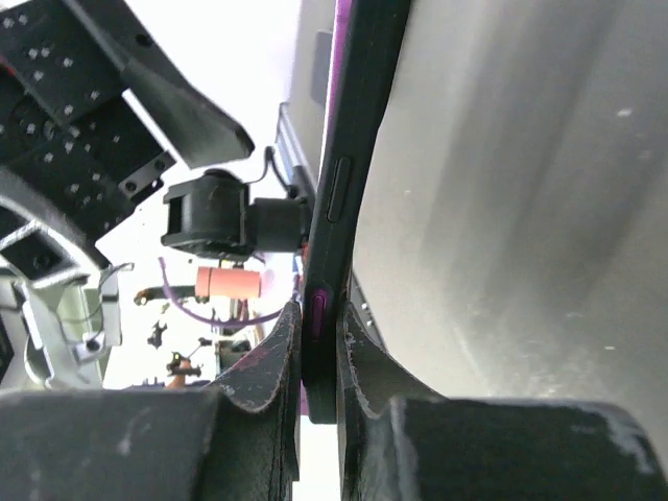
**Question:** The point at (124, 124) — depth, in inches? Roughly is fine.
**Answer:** Roughly 9 inches.

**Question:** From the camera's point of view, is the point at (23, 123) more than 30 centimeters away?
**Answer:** Nope.

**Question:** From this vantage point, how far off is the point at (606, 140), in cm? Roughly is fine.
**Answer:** Roughly 13 centimeters.

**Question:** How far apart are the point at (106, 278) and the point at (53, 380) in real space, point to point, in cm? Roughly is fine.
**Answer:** Roughly 21 centimeters.

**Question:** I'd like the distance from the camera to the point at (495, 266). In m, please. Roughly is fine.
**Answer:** Roughly 0.18 meters.

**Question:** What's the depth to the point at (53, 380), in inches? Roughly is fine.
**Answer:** Roughly 24 inches.

